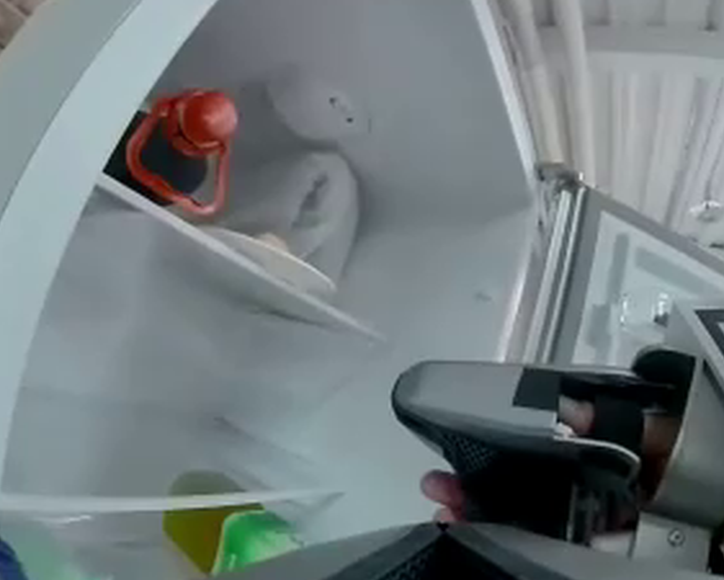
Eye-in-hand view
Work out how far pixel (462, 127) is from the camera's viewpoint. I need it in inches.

15.3 inches

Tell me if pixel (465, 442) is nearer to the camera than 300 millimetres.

Yep

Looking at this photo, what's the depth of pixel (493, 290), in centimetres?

46.1 centimetres

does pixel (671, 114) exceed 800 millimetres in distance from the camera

Yep

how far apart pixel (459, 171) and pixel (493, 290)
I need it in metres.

0.151 metres

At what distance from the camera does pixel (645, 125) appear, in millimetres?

1741 millimetres

